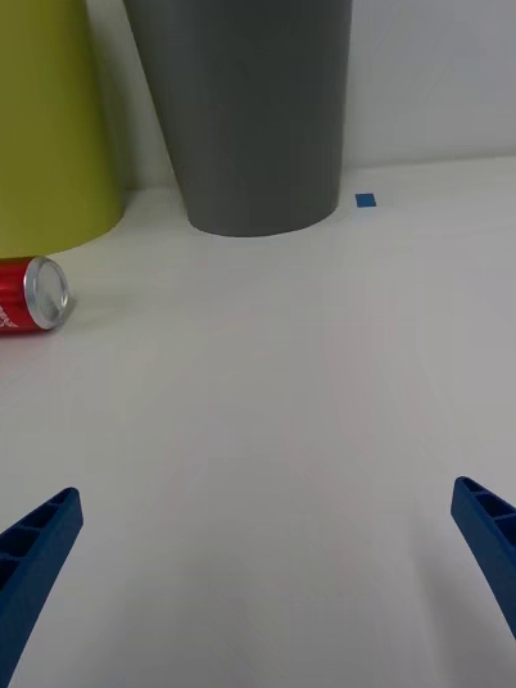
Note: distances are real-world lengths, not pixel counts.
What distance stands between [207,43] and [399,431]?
309 mm

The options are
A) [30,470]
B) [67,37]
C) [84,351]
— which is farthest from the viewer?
[67,37]

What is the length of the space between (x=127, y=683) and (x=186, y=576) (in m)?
0.041

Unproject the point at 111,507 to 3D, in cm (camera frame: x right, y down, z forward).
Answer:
(-6.8, 7.6, 23.3)

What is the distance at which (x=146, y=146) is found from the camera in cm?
58.6

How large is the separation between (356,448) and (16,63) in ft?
1.265

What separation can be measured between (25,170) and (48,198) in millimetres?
30

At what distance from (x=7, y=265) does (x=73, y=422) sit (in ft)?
0.435

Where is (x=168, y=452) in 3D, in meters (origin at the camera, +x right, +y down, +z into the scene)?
(-0.046, 0.056, 0.258)

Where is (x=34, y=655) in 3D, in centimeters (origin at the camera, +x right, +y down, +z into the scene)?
(-8.2, 11.4, 18.2)

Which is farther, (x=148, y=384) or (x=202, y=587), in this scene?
(x=148, y=384)

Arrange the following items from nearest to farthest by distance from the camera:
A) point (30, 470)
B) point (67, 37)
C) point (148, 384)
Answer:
1. point (30, 470)
2. point (148, 384)
3. point (67, 37)

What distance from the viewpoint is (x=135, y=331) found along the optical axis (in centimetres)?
35.6

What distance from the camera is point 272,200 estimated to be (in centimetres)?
44.7

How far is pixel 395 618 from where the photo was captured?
0.179 meters

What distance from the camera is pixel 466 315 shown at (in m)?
0.330

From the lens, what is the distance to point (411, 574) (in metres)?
0.191

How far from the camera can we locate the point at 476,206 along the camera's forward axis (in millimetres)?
476

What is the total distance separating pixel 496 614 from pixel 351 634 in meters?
0.053

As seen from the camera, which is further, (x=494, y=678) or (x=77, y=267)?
(x=77, y=267)

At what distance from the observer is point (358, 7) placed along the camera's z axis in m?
0.506

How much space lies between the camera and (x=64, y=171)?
456 mm

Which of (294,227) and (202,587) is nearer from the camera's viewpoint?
(202,587)
